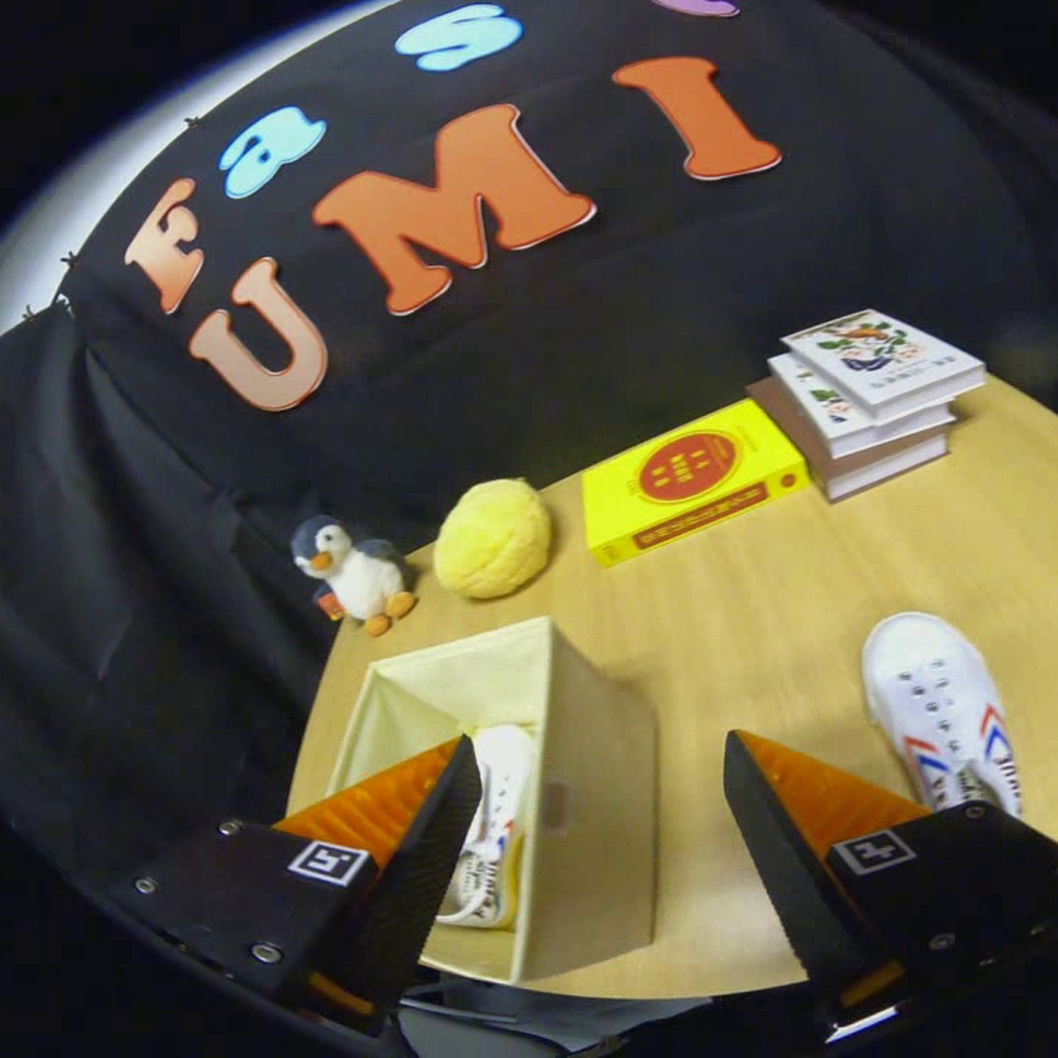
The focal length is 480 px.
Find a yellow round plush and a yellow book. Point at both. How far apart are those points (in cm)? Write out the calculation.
Yellow round plush: pixel (494, 540), depth ≈ 56.8 cm
Yellow book: pixel (688, 476), depth ≈ 55.5 cm
Difference in the image plane ≈ 24.5 cm
Depth difference = 56.8 − 55.5 = 1.3 cm
Total distance = √(difference in the image plane² + depth difference²) = √(24.5² + 1.3²) = 24.5 cm
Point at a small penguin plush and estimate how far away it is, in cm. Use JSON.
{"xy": [354, 573], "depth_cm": 68.0}
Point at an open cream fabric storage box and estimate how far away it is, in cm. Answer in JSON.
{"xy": [579, 779], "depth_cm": 24.4}
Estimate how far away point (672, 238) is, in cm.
55.6
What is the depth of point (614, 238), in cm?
56.0
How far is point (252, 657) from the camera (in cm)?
95.2
